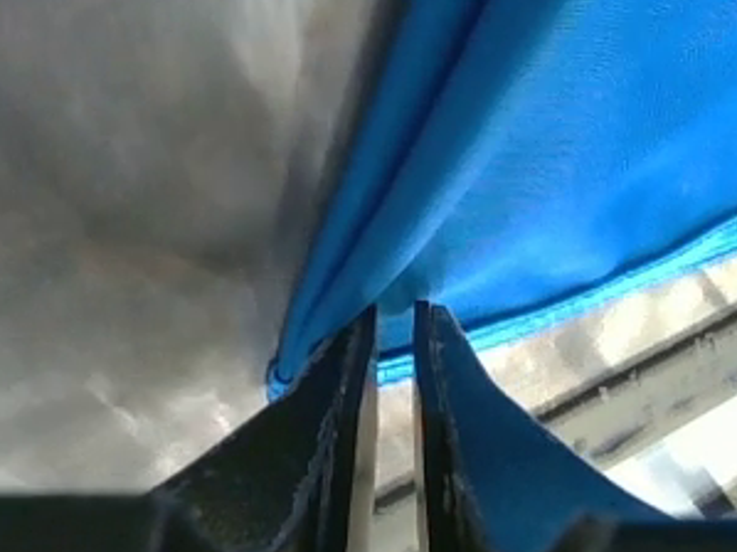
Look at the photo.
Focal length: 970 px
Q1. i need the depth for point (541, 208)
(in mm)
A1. 154 millimetres.

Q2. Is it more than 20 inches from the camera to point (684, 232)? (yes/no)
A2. No.

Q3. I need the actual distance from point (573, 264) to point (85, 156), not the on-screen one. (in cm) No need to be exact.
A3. 11 centimetres.

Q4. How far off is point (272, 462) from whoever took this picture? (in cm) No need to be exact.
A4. 9 centimetres.

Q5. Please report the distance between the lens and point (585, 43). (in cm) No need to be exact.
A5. 12 centimetres.

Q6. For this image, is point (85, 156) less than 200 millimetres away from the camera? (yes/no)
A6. Yes.

